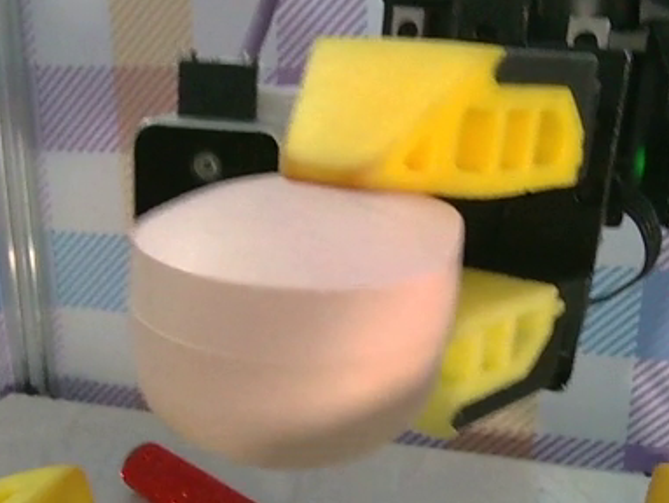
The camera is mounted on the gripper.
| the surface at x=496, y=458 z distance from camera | 610 millimeters |
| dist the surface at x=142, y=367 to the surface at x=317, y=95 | 53 millimeters |
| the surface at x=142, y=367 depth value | 84 millimeters |
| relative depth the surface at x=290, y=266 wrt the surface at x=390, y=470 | -517 millimeters |
